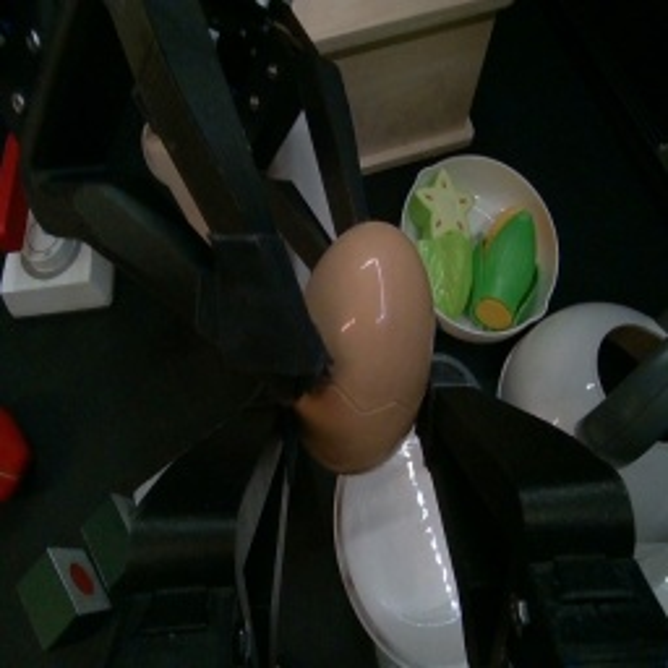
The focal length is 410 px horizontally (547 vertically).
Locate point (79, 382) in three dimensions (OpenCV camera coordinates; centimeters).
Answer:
(-18.7, 2.6, 29.9)

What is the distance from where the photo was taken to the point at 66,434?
0.941 feet

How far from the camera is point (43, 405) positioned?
294 mm

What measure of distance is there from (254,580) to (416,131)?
0.987ft

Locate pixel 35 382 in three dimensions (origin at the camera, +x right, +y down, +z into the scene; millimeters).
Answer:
(-221, 26, 300)

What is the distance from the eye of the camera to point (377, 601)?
249mm

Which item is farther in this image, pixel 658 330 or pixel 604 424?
pixel 658 330

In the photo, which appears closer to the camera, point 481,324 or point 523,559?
point 523,559

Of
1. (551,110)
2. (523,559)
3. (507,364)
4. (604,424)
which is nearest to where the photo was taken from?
(523,559)

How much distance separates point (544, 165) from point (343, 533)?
0.284m

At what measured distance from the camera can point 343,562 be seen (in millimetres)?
249

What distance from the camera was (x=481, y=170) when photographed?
31.5 centimetres

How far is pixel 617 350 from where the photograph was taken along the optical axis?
0.952 ft

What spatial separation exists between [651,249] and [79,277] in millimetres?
436

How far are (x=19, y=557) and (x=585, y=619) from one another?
321mm

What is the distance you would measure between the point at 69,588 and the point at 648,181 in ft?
1.547

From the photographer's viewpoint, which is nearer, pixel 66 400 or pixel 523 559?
pixel 523 559

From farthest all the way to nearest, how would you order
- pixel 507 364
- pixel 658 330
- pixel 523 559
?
pixel 507 364 → pixel 658 330 → pixel 523 559

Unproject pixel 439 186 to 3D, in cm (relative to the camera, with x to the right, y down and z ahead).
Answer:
(7.9, -8.3, 30.2)

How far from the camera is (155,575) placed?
7.1cm

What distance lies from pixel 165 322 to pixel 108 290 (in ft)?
0.155

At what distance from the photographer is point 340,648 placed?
0.246m

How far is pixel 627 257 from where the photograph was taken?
318mm
